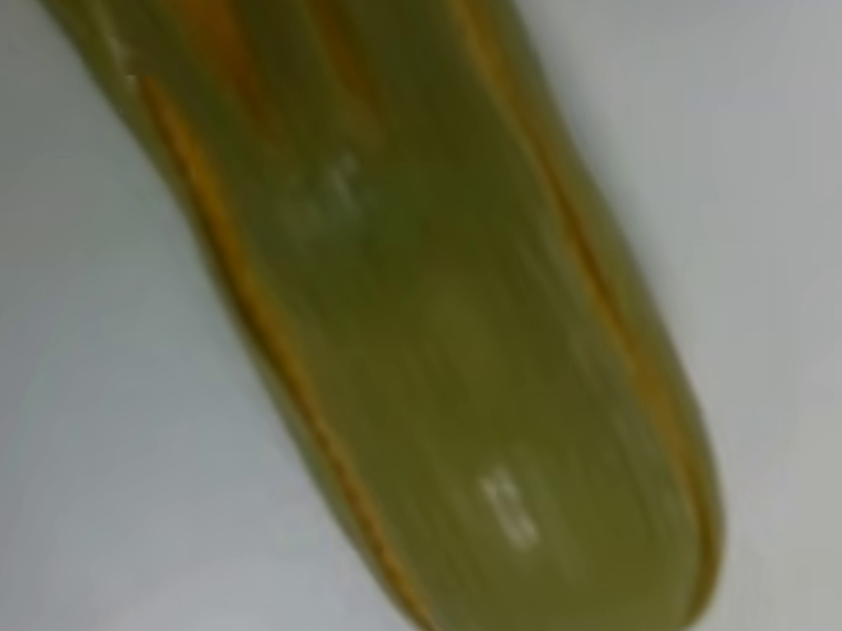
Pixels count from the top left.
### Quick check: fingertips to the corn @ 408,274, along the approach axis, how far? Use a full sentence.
The approach-axis offset between the TCP and the corn @ 408,274 is 0.046 meters.

